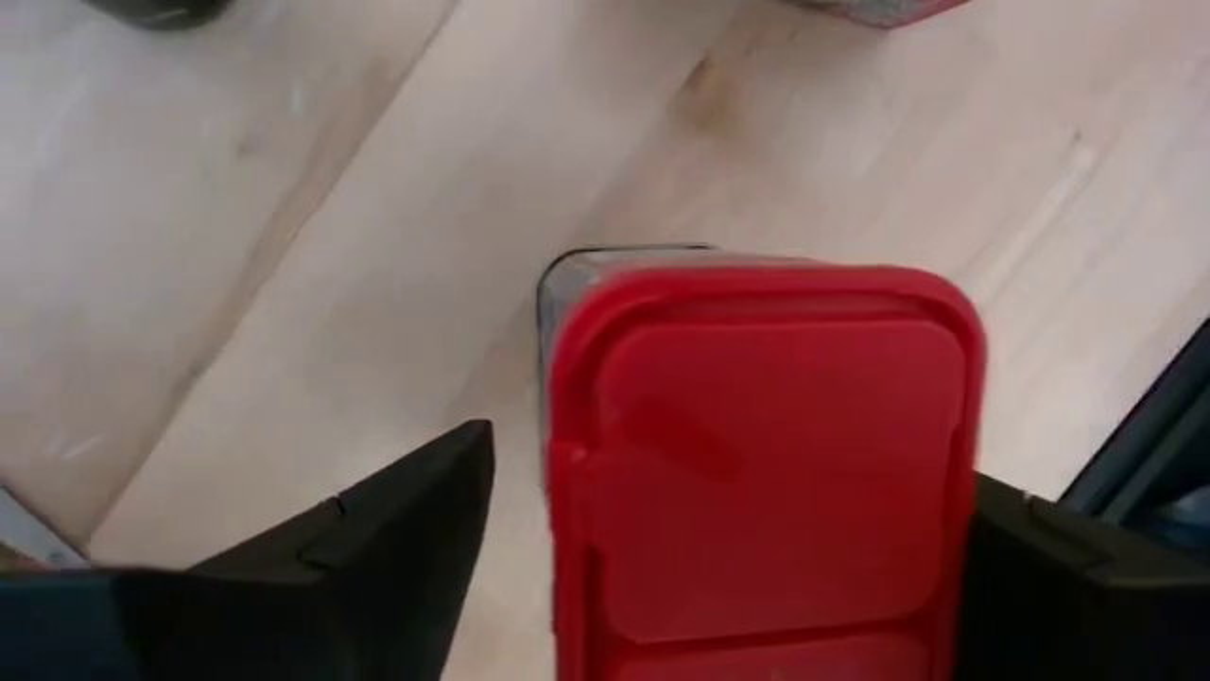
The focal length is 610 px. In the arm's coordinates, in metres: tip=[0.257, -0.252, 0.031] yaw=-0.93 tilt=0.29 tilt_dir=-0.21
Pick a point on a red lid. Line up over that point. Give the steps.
Red lid: pixel (759, 471)
Going straight down, the gripper lands at: (666, 452)
Gap right in the picture: about -0.005 m (as if seen from straight overhead; perspective puts the point's pixel right of the landing spot)
Gap up in the picture: about 0.014 m (as if seen from straight overhead; perspective puts the point's pixel below the landing spot)
Picture right, in the arm's axes = (cos(yaw), sin(yaw)) = (cos(-0.93), sin(-0.93)) = (0.598, -0.802)
Picture up, in the arm's axes = (-sin(yaw), cos(yaw)) = (0.802, 0.598)
Move = gap right * picture right + gap up * picture up = -0.005 * (0.598, -0.802) + 0.014 * (0.802, 0.598) = (0.008, 0.012) m
Target = tip + move = (0.257, -0.252) + (0.008, 0.012) = (0.265, -0.240) m
Length of the move = sqrt(0.008^2 + 0.012^2) = 0.014 m
Already lined up (within 0.02 m)? 0.014 < 0.02, so yes
